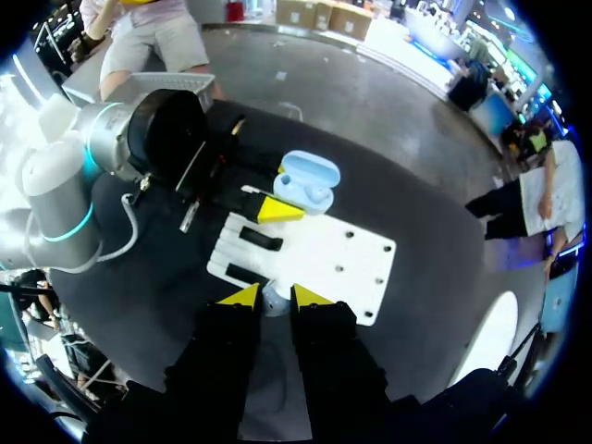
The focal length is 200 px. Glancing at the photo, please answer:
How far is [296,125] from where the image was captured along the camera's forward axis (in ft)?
1.234

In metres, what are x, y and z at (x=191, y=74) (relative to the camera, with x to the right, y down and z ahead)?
(-0.210, -0.322, 0.323)

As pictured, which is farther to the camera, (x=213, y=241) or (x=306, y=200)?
(x=213, y=241)

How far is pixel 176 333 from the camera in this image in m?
0.253

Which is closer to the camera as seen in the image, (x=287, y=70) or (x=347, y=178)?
(x=347, y=178)

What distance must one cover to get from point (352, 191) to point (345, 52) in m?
2.464

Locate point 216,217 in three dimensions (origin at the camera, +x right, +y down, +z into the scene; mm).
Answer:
(-111, 3, 312)

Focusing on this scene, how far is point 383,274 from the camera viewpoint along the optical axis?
29.9cm

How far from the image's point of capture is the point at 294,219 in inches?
6.73

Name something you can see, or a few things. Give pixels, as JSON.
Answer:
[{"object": "small pale earbud", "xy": [275, 300]}]

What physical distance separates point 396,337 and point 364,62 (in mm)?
2583

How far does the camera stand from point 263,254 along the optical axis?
0.982ft

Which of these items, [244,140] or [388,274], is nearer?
[388,274]

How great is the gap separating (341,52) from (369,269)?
2553 mm

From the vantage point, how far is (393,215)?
33.6 cm

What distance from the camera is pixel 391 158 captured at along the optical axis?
1250 mm

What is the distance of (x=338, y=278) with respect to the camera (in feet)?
0.970

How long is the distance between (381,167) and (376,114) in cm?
139.6
